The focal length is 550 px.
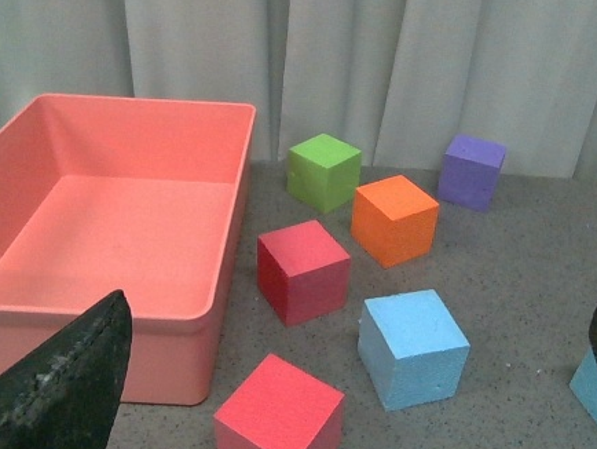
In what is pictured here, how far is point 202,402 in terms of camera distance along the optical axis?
0.408 meters

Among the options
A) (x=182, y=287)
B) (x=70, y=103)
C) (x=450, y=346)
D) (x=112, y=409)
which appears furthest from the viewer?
(x=70, y=103)

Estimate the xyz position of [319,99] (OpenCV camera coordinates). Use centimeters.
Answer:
(2.6, -15.1, 66.5)

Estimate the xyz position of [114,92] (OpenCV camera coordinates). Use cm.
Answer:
(-23.0, -16.5, 68.7)

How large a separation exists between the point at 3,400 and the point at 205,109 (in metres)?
0.561

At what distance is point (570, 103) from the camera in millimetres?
657

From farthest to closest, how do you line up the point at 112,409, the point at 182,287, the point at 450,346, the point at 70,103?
the point at 70,103, the point at 182,287, the point at 450,346, the point at 112,409

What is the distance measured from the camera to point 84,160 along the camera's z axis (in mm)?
644

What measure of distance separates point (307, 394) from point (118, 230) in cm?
31.5

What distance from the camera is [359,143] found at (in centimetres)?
71.7

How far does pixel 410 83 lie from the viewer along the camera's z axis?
64.7 centimetres

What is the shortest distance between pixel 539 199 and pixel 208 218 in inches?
16.11

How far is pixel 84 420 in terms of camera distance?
3.25 inches

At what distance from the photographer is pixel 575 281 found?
1.797ft

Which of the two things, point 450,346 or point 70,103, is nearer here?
point 450,346

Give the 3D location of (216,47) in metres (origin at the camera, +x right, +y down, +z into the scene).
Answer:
(-0.095, -0.207, 0.638)

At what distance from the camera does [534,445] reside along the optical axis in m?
0.394

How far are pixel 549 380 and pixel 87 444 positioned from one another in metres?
0.440

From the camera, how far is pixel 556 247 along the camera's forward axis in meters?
0.596

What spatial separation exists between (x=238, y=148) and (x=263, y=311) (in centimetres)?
22.3

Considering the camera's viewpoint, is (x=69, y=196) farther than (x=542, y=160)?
No

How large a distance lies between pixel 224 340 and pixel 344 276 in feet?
0.376

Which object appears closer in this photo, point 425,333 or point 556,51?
point 425,333
